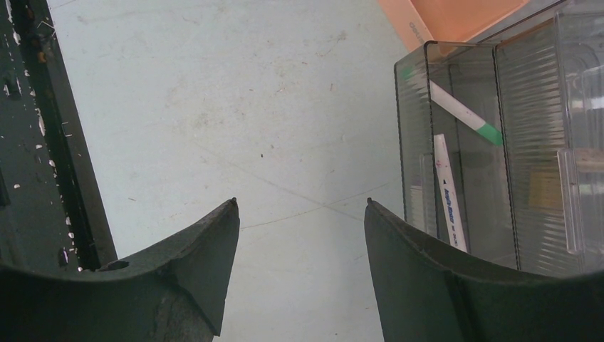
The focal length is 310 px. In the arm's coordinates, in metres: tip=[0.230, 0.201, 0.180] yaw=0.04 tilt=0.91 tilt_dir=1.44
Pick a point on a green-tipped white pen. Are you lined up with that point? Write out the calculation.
Green-tipped white pen: at (443, 99)
Where the gripper would land if lowered vertically: (266, 187)
Gap right in the image ≈ 0.153 m
Gap up in the image ≈ 0.082 m
Image right, in the arm's axes = (cos(yaw), sin(yaw)) = (cos(0.04), sin(0.04)) = (0.999, 0.040)
Image up, in the arm's axes = (-sin(yaw), cos(yaw)) = (-0.040, 0.999)
Move = gap right · image right + gap up · image up = 0.153 · (0.999, 0.040) + 0.082 · (-0.040, 0.999) = (0.150, 0.088) m
Target = tip + move = (0.230, 0.201) + (0.150, 0.088) = (0.380, 0.289) m
Length of the move = √(0.150² + 0.088²) = 0.174 m
Lined up (within 0.02 m)? 0.174 ≥ 0.02, so no
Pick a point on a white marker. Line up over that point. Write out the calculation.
White marker: at (445, 176)
Where the gripper would land if lowered vertically: (266, 187)
Gap right in the image ≈ 0.157 m
Gap up in the image ≈ 0.012 m
Image right, in the arm's axes = (cos(yaw), sin(yaw)) = (cos(0.04), sin(0.04)) = (0.999, 0.040)
Image up, in the arm's axes = (-sin(yaw), cos(yaw)) = (-0.040, 0.999)
Move = gap right · image right + gap up · image up = 0.157 · (0.999, 0.040) + 0.012 · (-0.040, 0.999) = (0.156, 0.018) m
Target = tip + move = (0.230, 0.201) + (0.156, 0.018) = (0.386, 0.219) m
Length of the move = √(0.156² + 0.018²) = 0.157 m
Already lined up (within 0.02 m)? 0.157 ≥ 0.02, so no
